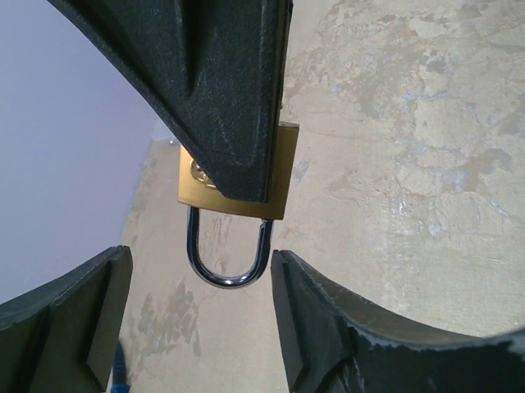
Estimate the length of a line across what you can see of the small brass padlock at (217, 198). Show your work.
Physical span ~ 3.6 cm
Endpoints: (178, 192), (284, 210)
Span in pixels = sqrt((284 - 178)**2 + (210 - 192)**2) = 108 px
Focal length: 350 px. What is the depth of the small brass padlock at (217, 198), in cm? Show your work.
Depth = focal length * physical span / span in pixels = 350 * 3.6 / 108 = 11.7 cm
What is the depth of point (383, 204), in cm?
32.1
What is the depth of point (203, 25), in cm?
8.7
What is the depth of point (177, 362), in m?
0.443
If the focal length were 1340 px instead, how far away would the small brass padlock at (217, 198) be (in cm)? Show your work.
Depth = focal length * physical span / span in pixels = 1340 * 3.6 / 108 = 44.7 cm
